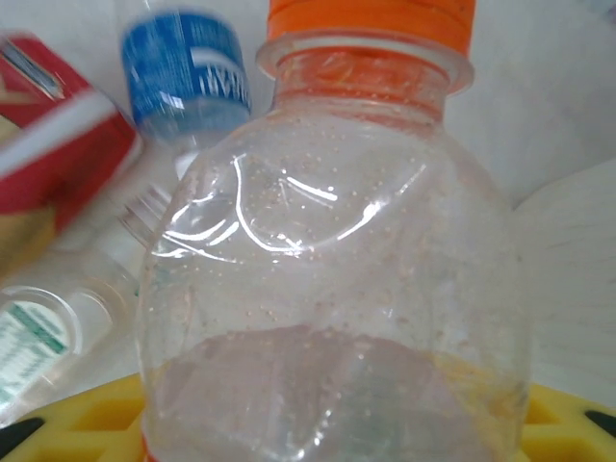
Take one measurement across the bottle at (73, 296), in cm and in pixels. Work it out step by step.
Actual size ≈ 6.6 cm
Edge pixels: (47, 254), (108, 351)
Apparent size = √((108 - 47)² + (351 - 254)²) = 115 px
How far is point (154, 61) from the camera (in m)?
0.178
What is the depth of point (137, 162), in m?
0.231
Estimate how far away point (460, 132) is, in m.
0.268
